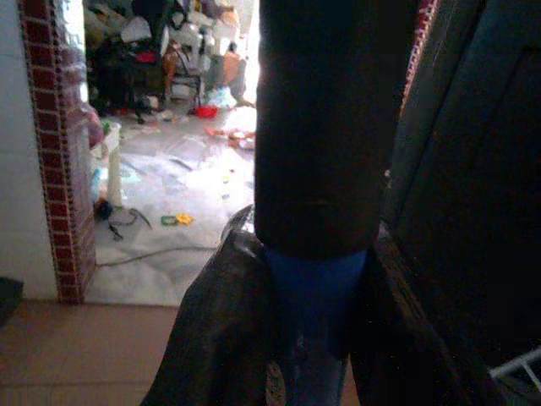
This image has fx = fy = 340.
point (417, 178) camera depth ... 36.7 inches
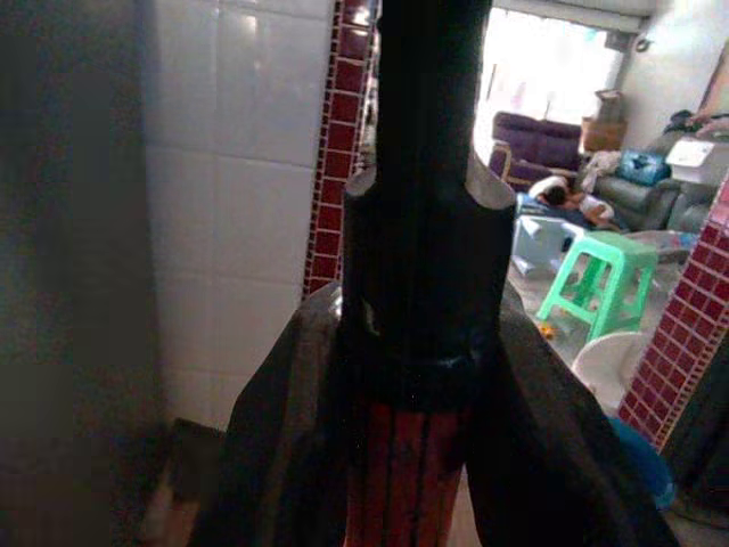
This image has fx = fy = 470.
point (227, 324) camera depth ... 33.9 inches
